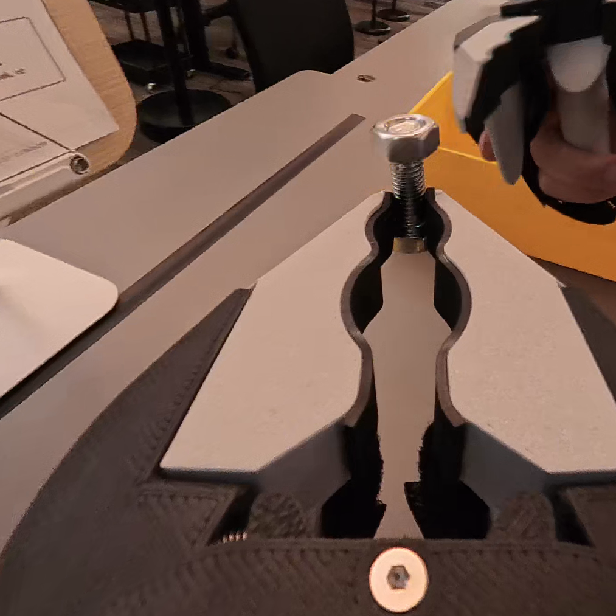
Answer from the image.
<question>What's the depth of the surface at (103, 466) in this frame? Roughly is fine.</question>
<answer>8 cm</answer>
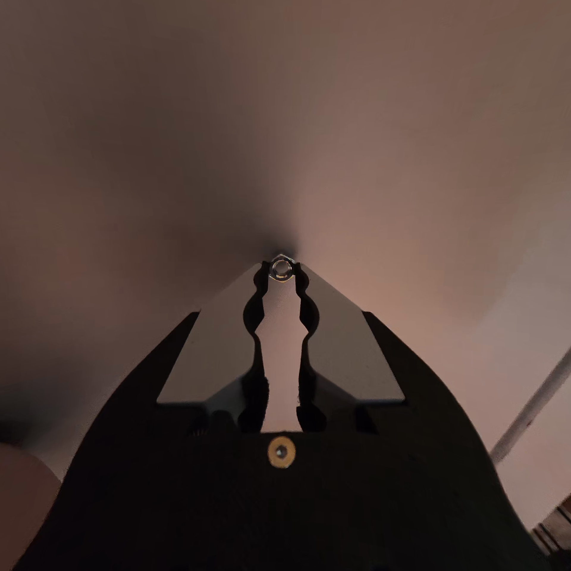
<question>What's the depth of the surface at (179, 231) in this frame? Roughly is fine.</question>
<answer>15 cm</answer>
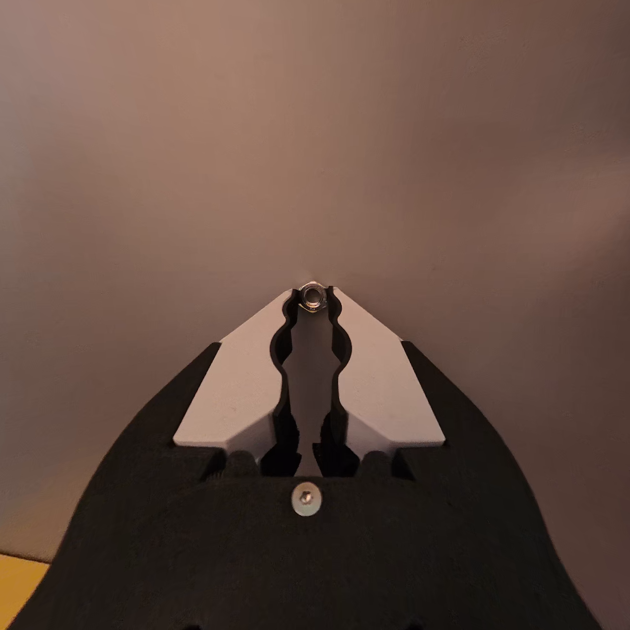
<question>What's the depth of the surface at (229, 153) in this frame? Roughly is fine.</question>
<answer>14 cm</answer>
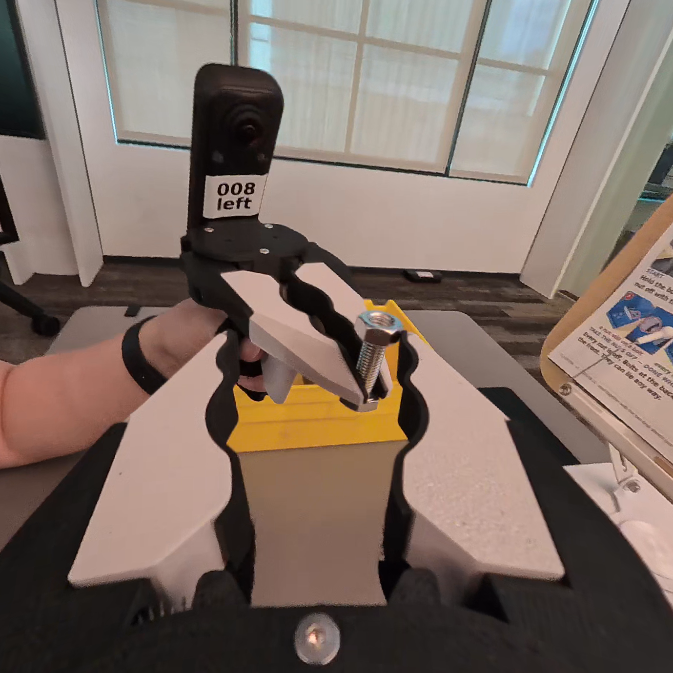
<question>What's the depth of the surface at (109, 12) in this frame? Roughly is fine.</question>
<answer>222 cm</answer>
